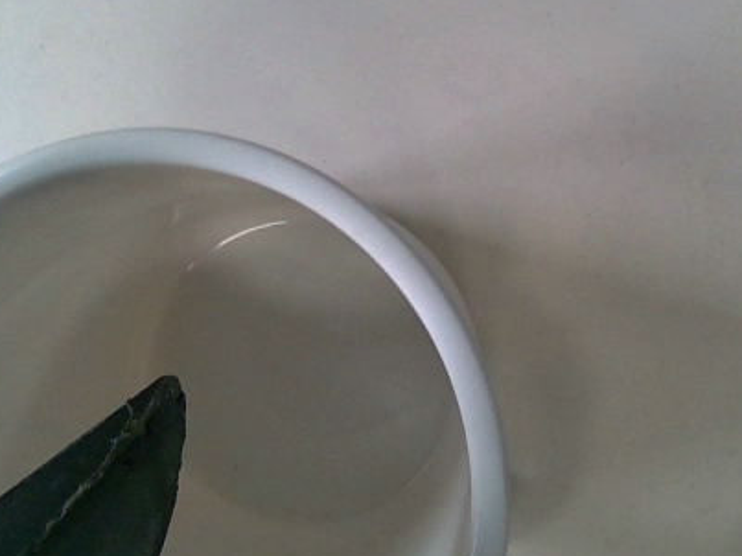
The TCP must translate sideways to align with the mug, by 41mm to the left.
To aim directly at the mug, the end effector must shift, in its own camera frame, down.
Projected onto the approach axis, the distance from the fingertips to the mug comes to 41mm.
